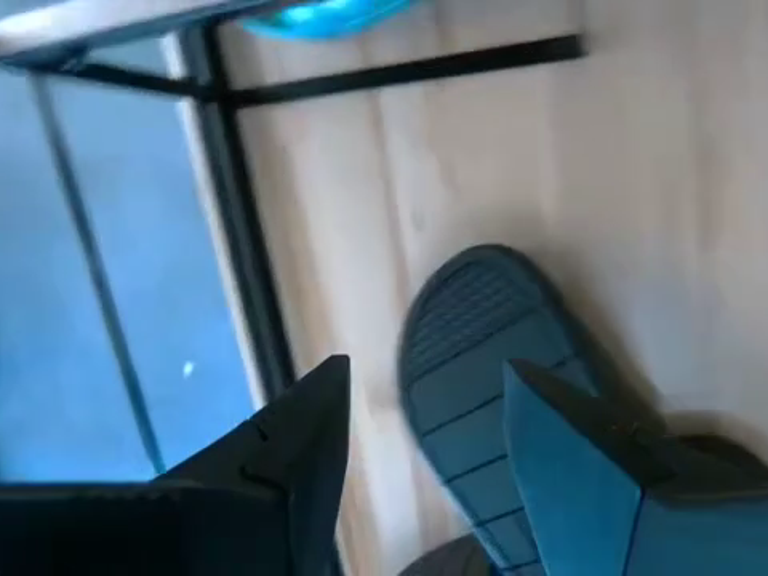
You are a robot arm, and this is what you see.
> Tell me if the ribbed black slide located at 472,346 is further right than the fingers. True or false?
true
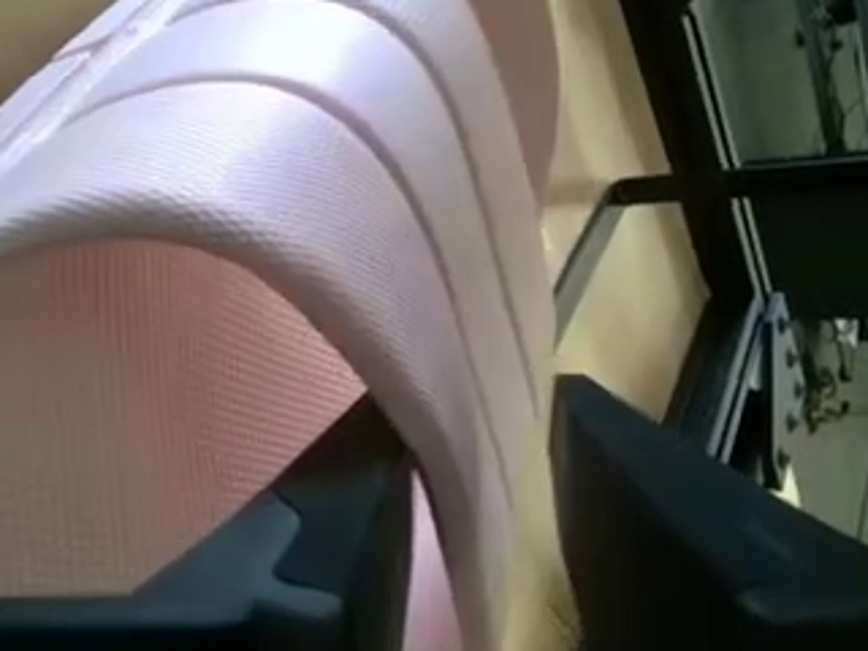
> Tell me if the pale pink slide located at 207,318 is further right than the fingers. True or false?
false
